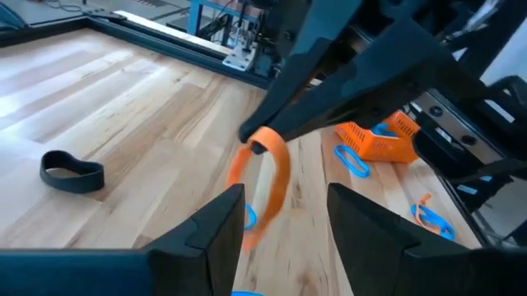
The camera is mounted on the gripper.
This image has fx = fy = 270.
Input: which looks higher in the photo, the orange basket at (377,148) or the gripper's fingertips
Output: the orange basket at (377,148)
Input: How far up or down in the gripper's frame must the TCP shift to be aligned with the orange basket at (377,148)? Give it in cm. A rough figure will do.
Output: 9 centimeters down
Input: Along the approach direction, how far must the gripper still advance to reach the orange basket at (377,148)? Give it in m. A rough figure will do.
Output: 0.30 meters
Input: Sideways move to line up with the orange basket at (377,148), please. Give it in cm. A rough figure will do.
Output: 17 centimeters to the right
